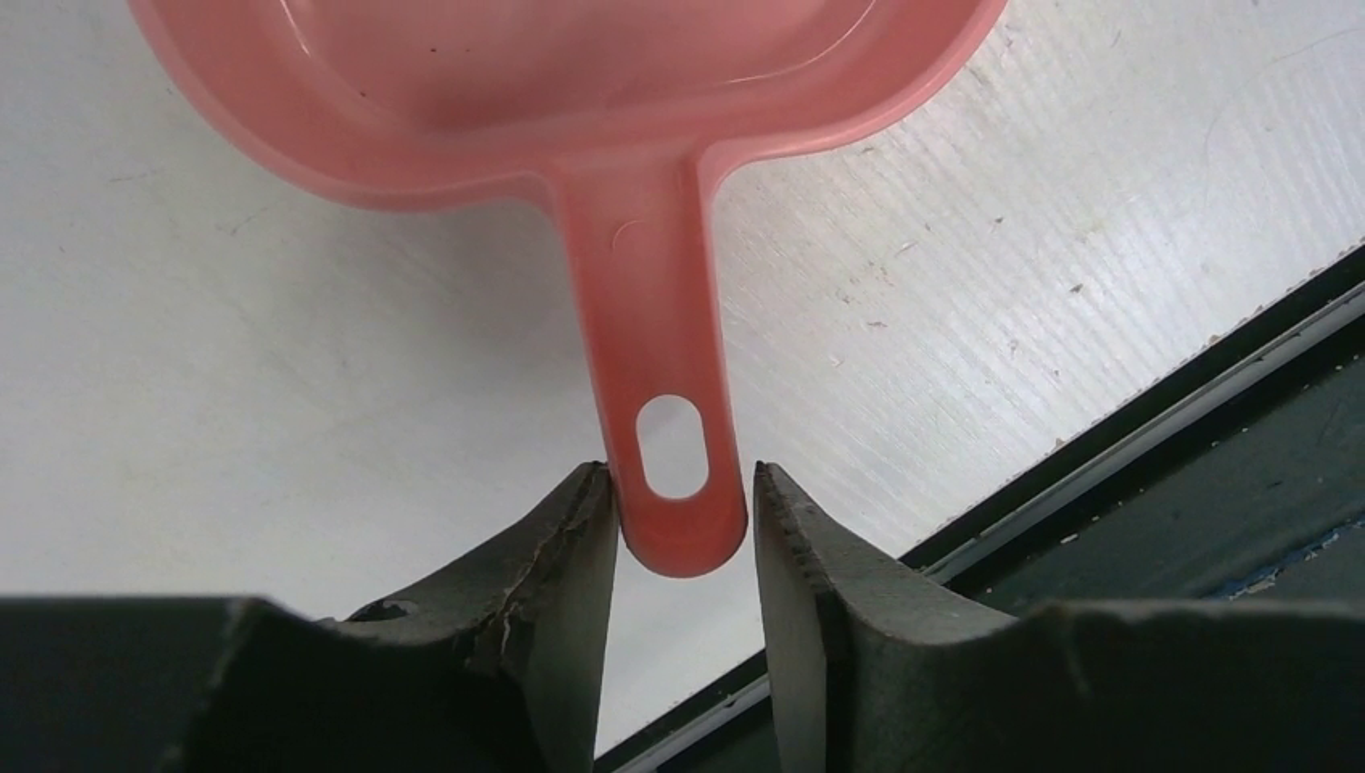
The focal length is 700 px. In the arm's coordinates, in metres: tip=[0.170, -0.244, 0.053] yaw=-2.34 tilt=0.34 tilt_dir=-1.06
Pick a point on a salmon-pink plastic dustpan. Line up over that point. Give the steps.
Salmon-pink plastic dustpan: pixel (585, 105)
Where the gripper would land: (685, 480)
Gap right in the picture ≈ -0.017 m
Gap up in the picture ≈ 0.070 m
Picture right, in the arm's axes = (cos(yaw), sin(yaw)) = (cos(-2.34), sin(-2.34)) = (-0.696, -0.718)
Picture up, in the arm's axes = (-sin(yaw), cos(yaw)) = (0.718, -0.696)
Move = gap right × picture right + gap up × picture up = -0.017 × (-0.696, -0.718) + 0.070 × (0.718, -0.696) = (0.062, -0.037) m
New position = tip + move = (0.170, -0.244) + (0.062, -0.037) = (0.232, -0.281) m
Distance to move = √(0.062² + (-0.037)²) = 0.072 m
Lined up to begin with (within 0.02 m)? 0.072 ≥ 0.02, so no
